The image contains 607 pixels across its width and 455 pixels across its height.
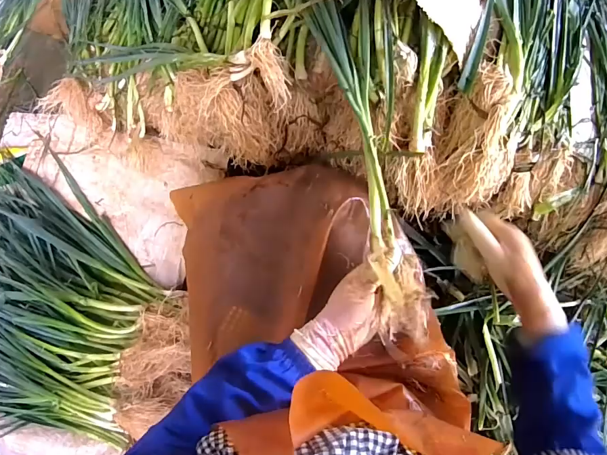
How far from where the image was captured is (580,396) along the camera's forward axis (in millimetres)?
351

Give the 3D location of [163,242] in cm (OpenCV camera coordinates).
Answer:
(-31.5, 3.1, 90.0)

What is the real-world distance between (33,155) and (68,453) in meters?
0.795

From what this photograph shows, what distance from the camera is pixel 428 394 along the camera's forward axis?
19.07 inches

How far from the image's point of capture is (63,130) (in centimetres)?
96.0

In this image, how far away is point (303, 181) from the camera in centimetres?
55.8

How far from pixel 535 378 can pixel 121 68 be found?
3.079 feet

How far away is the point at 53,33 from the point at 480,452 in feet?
4.888

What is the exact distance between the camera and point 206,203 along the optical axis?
0.595 m

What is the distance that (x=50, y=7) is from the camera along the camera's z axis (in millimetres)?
1095

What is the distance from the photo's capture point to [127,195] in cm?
90.8

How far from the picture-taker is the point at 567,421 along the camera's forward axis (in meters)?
0.345

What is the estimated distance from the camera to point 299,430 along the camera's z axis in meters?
0.283

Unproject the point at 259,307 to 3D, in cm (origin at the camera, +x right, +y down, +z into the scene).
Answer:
(-5.6, 10.1, 51.7)

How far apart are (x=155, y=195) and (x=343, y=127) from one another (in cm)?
51.2

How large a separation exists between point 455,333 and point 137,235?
2.329ft

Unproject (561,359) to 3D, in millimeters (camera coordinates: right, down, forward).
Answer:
(278, 141, 370)

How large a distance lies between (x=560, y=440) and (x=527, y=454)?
4.5 centimetres
